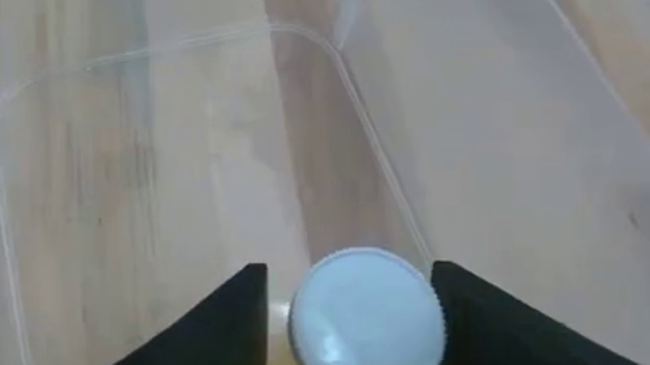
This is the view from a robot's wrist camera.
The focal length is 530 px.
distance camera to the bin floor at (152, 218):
6.1 inches
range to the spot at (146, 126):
6.6 inches
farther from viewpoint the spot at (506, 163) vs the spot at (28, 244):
The spot at (506, 163)
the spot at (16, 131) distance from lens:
6.3 inches
